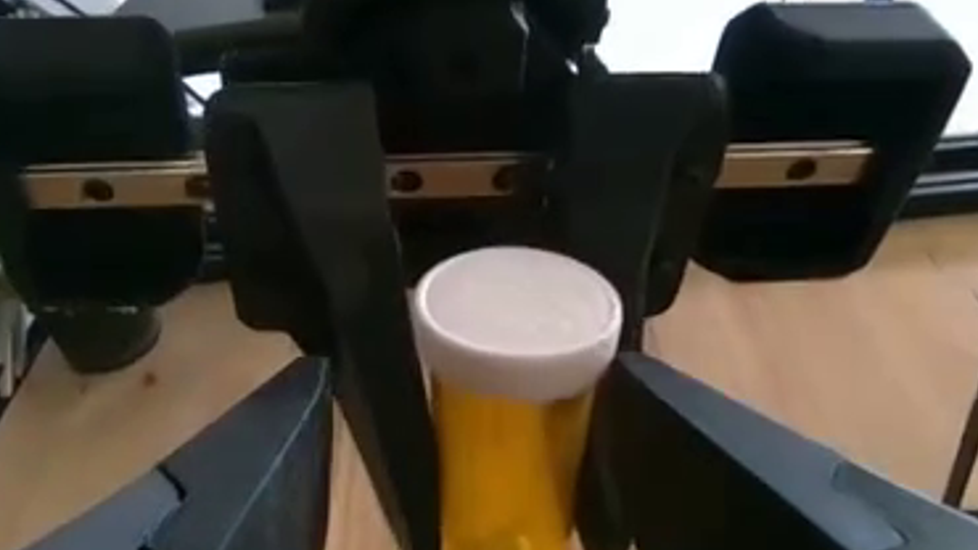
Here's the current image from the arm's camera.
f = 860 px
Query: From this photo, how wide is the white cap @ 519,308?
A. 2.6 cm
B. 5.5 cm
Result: A.
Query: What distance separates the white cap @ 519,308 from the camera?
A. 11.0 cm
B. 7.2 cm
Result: A.
